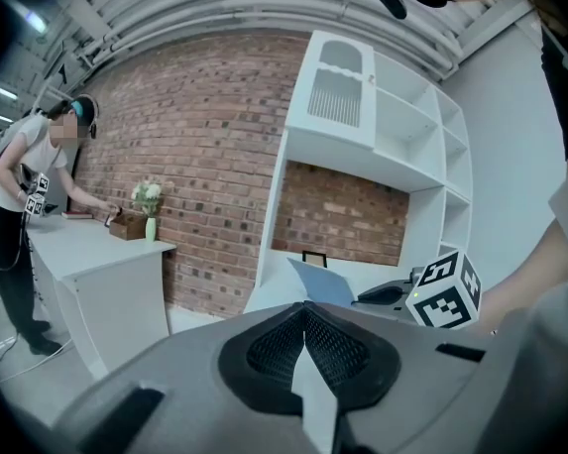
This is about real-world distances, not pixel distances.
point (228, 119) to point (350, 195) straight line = 78 centimeters
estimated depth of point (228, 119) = 71 centimeters
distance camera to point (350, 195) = 72 centimeters
